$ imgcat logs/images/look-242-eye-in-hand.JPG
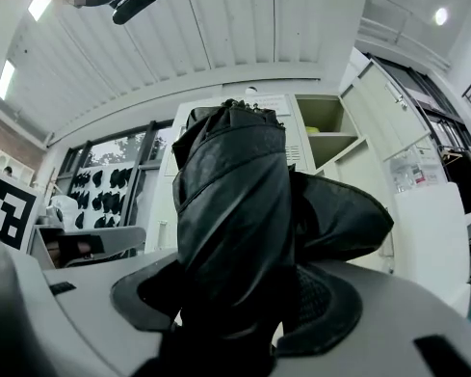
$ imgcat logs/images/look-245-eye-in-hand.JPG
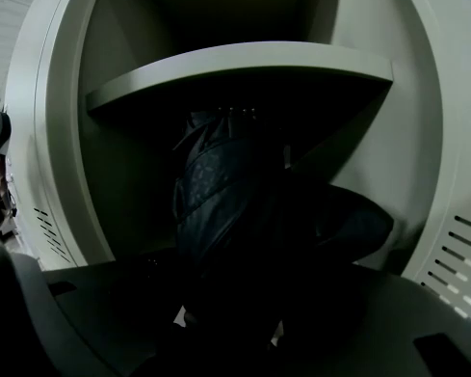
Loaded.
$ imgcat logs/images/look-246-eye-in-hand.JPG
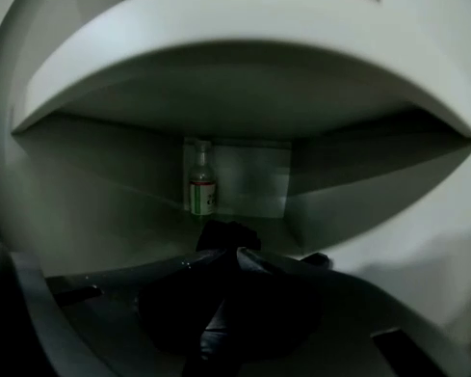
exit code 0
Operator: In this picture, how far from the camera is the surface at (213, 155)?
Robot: 0.36 m
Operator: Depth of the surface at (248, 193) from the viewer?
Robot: 0.38 m
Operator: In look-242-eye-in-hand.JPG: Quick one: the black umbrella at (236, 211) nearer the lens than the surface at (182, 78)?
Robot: yes
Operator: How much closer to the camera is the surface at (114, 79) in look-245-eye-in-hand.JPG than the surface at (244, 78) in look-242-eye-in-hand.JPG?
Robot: 1.25 m
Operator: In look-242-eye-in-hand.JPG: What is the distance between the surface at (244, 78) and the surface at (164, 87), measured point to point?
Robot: 1.01 m
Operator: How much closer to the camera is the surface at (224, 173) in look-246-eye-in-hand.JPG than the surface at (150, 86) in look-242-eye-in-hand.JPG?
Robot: 1.14 m
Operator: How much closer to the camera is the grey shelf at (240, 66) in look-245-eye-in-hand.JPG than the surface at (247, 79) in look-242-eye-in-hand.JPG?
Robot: 1.24 m
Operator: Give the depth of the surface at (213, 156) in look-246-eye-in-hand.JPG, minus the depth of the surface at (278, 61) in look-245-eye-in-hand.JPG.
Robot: 0.28 m
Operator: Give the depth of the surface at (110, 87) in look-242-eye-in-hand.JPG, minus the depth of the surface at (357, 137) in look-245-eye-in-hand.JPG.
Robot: 1.29 m
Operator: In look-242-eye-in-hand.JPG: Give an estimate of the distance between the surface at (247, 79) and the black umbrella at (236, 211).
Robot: 1.73 m
